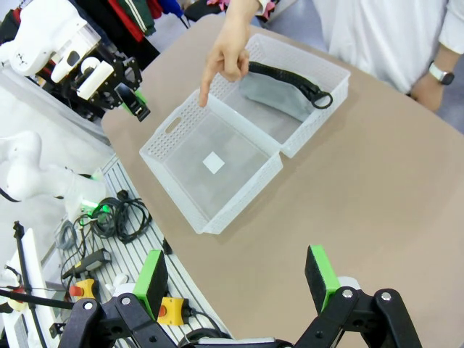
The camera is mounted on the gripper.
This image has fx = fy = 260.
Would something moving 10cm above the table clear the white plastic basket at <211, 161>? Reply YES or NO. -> YES
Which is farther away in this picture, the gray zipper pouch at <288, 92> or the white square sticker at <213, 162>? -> white square sticker
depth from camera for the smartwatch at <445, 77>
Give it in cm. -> 39.8
